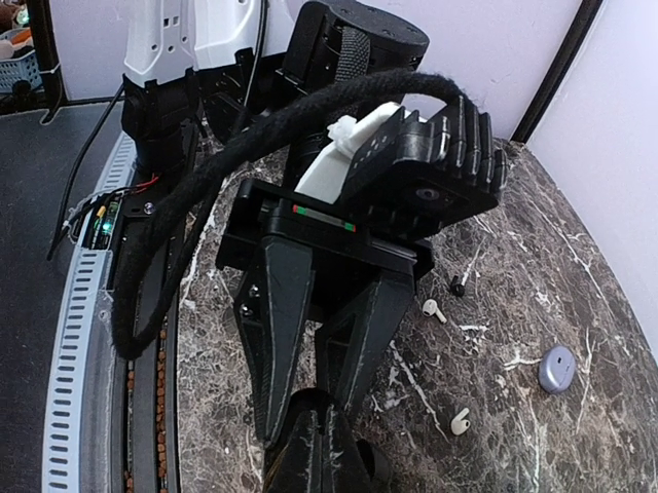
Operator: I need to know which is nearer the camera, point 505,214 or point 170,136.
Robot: point 170,136
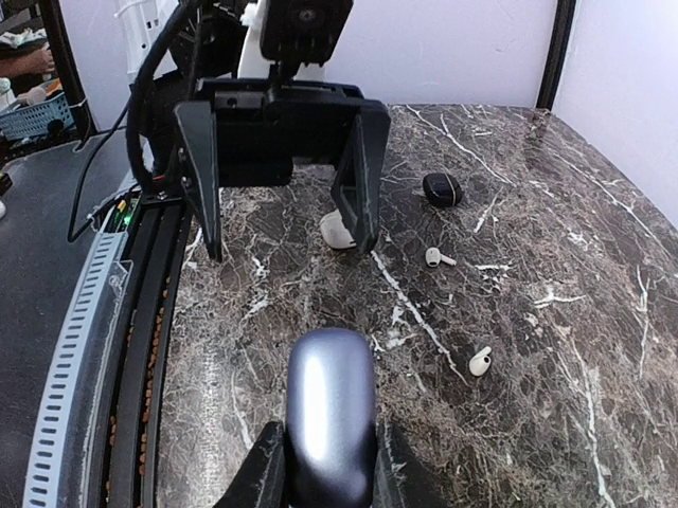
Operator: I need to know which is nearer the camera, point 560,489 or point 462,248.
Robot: point 560,489
